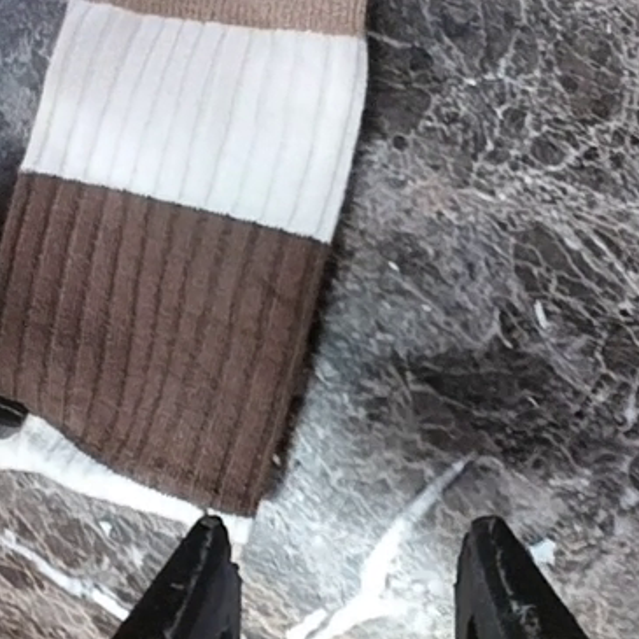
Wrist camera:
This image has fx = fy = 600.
- Do I correct left or right to get aligned with the half-rolled cream sock?
Options: right | left
- left
- What forward advance puts the fingertips level with the half-rolled cream sock?
Options: 0.117 meters | 0.050 meters | 0.179 meters | 0.077 meters
- 0.077 meters
